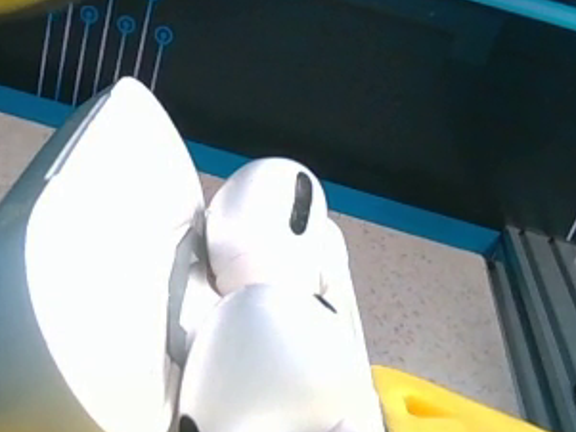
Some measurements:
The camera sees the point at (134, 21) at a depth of 67.2 centimetres.
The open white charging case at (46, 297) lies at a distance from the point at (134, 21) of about 65.8 centimetres.
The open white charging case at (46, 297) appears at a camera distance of 5.3 centimetres.
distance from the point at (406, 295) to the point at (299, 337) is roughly 53.4 centimetres
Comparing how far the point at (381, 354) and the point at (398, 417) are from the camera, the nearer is the point at (398, 417).
